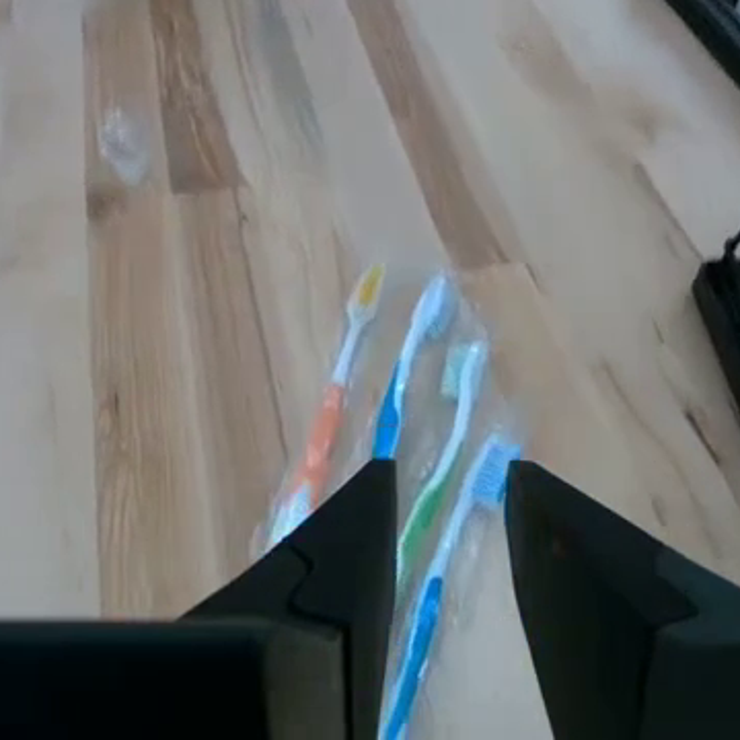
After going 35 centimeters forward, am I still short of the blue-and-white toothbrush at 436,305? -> Nope.
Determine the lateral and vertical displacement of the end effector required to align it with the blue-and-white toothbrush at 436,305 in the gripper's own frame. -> 1.2 centimeters right / 2.7 centimeters down.
